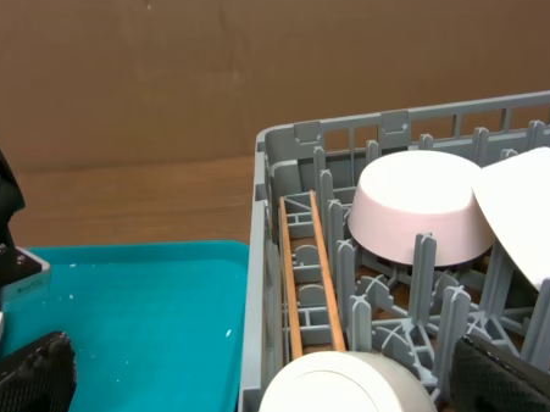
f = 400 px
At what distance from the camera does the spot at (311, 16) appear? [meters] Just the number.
0.520
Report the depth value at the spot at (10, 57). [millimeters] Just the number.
593
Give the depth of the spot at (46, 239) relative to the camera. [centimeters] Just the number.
48.8
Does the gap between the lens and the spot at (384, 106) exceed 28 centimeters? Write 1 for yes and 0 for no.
1
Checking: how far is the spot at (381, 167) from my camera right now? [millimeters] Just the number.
334
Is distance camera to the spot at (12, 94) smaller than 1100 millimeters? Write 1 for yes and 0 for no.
1
